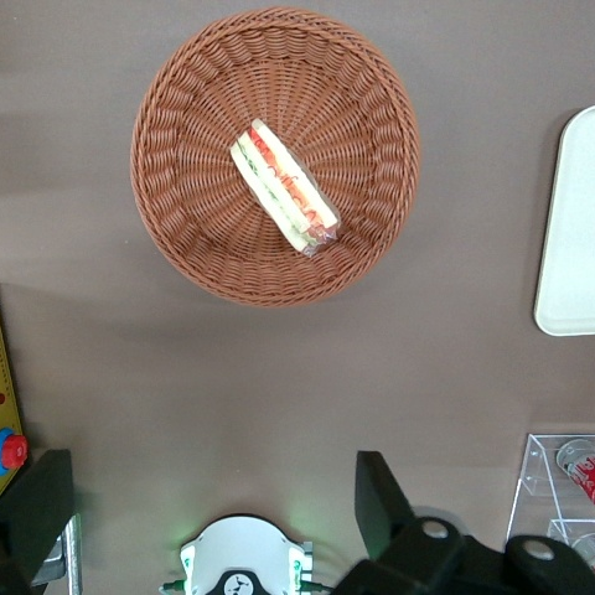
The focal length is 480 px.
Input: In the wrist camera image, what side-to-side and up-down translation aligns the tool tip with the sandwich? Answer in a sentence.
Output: The end effector points straight at the sandwich after shifting 43 millimeters right and 113 millimeters up.
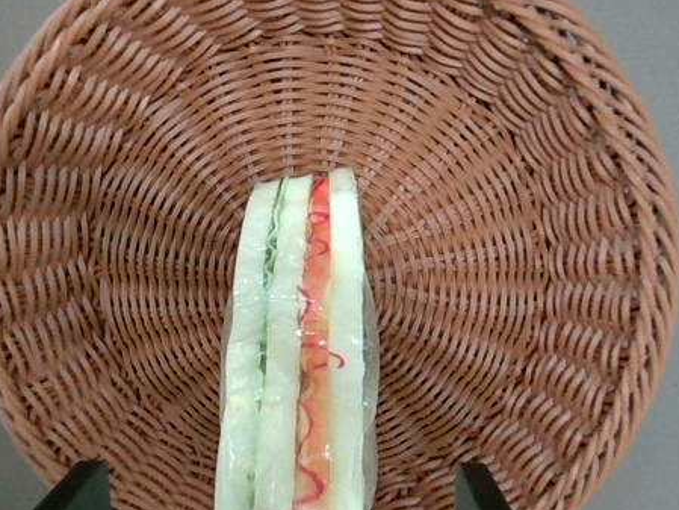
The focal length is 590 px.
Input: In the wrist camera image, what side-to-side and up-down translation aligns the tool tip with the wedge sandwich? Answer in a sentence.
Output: The end effector points straight at the wedge sandwich after shifting 1 millimeter right and 16 millimeters up.
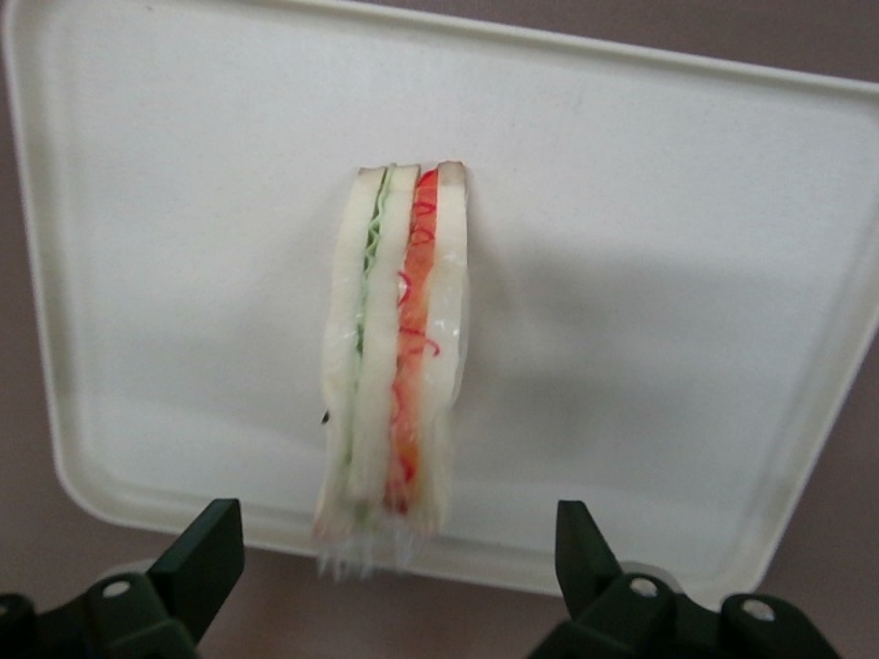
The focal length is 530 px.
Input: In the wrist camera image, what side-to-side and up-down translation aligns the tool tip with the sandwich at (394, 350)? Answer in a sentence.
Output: The end effector points straight at the sandwich at (394, 350) after shifting 5 millimeters left and 43 millimeters up.
